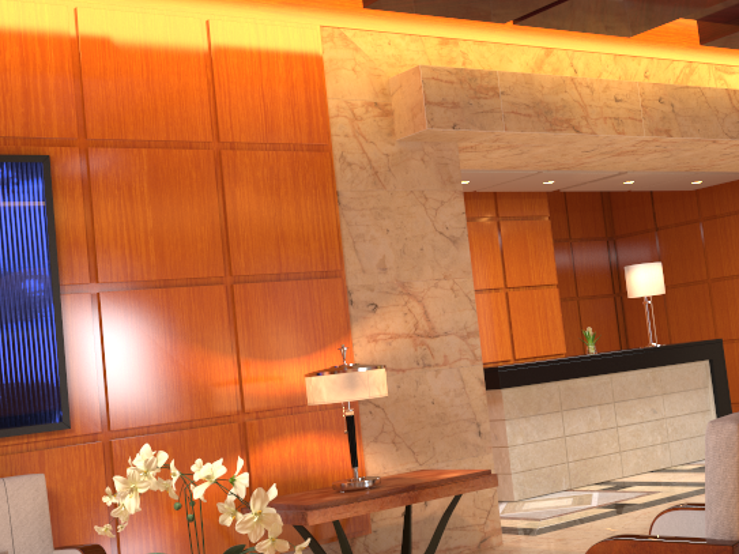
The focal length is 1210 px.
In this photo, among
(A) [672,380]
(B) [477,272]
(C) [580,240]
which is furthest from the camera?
(C) [580,240]

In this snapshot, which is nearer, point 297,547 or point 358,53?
point 297,547

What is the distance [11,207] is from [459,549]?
353 centimetres

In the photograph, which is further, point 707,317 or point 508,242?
point 707,317

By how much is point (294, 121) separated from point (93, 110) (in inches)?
50.1

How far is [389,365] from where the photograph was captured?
7.77 meters

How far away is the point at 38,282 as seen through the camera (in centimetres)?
652

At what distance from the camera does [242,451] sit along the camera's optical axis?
7.12 m

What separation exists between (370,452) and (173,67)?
2.63m

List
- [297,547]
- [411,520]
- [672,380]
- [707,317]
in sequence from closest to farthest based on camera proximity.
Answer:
[297,547] → [411,520] → [672,380] → [707,317]

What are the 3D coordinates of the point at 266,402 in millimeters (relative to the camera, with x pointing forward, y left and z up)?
(7211, 598, -731)

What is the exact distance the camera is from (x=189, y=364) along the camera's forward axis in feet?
22.9

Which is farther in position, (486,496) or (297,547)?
(486,496)

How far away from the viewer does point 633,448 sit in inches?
435

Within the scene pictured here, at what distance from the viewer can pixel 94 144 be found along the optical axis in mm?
6847

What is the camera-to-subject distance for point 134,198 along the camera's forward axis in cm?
691

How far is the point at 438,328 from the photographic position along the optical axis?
802 centimetres

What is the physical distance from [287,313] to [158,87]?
1.53 m

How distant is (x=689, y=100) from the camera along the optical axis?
917cm

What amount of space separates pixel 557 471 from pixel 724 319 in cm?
552

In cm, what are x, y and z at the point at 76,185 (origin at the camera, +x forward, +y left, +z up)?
(674, 158, 50)

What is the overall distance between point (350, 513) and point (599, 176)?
6.67 m

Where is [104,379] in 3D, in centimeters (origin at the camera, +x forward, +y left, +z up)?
(672, 142, -55)
